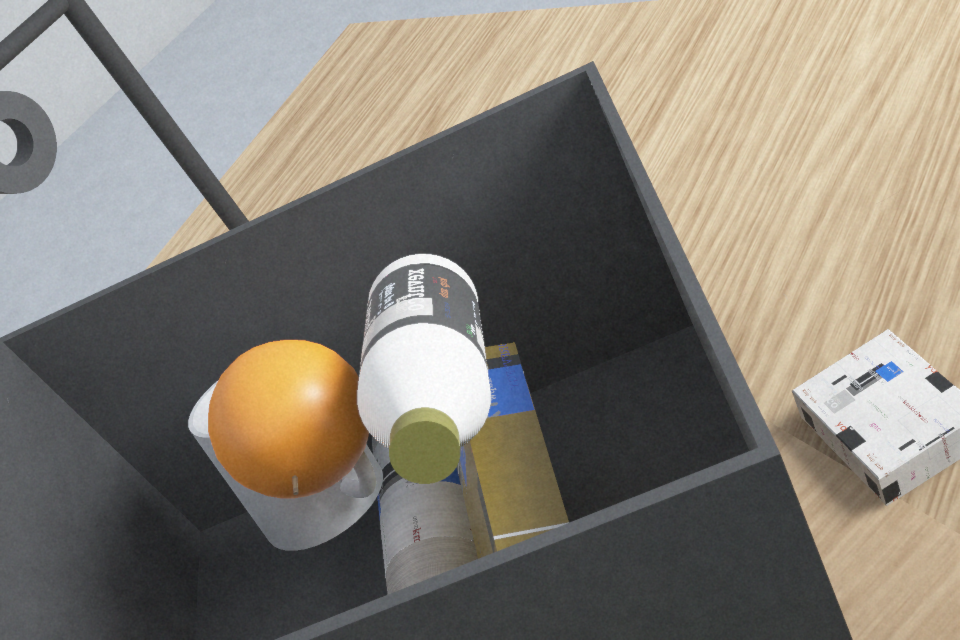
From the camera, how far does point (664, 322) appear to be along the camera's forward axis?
2.484 ft

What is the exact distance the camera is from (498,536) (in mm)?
554

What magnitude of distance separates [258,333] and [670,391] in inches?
10.58

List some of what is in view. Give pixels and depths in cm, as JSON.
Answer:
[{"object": "bottle", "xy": [423, 366], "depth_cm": 49.4}]

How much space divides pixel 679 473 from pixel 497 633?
264mm

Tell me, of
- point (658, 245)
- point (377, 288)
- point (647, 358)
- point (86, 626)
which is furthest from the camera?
point (647, 358)

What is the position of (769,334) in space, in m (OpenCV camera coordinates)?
(0.190, 0.010, 0.735)

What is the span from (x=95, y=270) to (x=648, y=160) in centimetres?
240.2

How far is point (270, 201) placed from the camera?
3.648ft

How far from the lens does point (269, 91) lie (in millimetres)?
3306

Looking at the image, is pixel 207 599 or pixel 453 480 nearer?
pixel 453 480

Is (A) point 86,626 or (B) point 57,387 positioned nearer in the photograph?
(A) point 86,626

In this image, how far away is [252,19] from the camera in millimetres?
3721

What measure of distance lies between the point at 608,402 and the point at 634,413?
2.3 cm

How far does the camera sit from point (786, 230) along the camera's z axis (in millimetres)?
793

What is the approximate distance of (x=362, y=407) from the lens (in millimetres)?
511

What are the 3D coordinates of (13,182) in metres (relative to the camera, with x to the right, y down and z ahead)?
(-0.315, -0.093, 0.755)

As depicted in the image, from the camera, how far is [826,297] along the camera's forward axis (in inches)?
28.99
